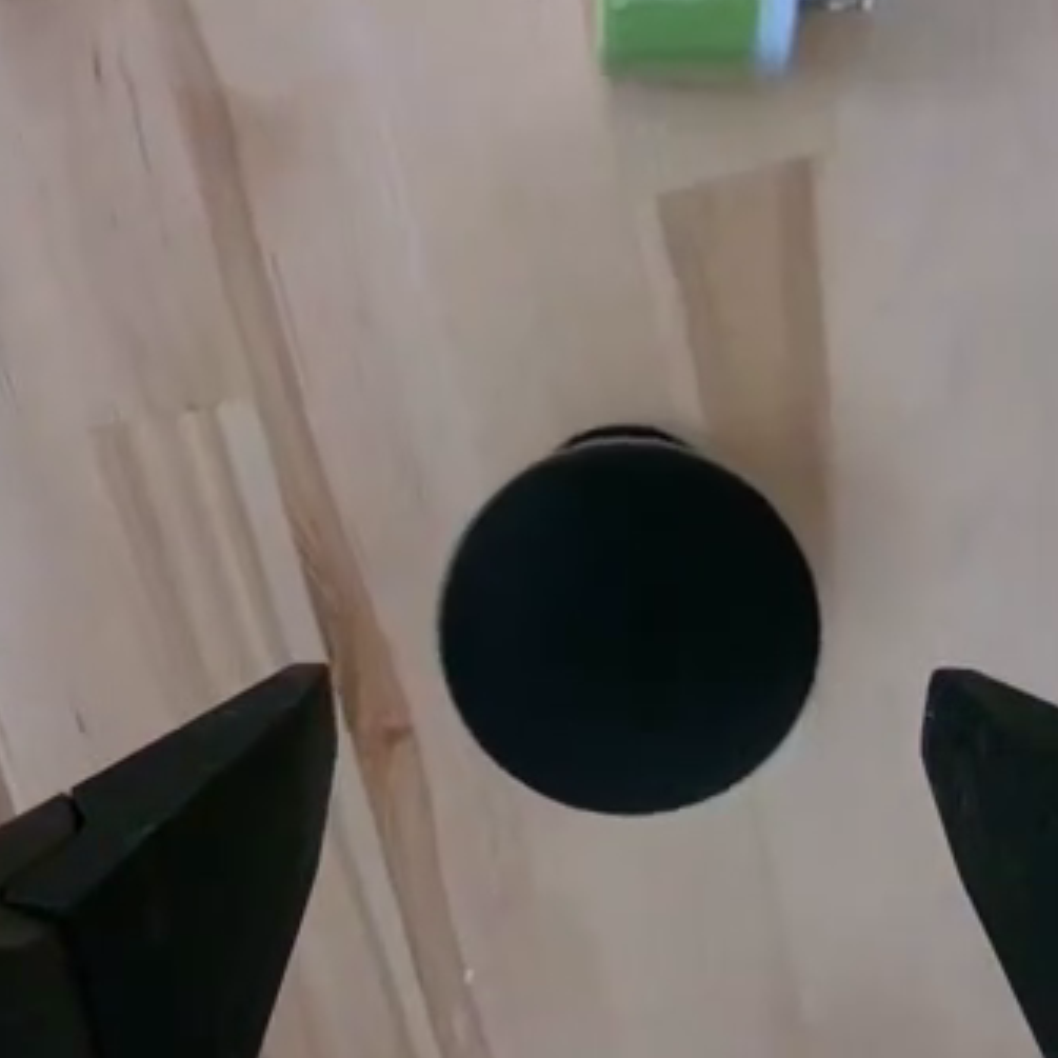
Query: Hey, how wide's the small hourglass?
Result: 4.6 centimetres.
Query: The small hourglass is how far from the camera?
Result: 12.3 centimetres.
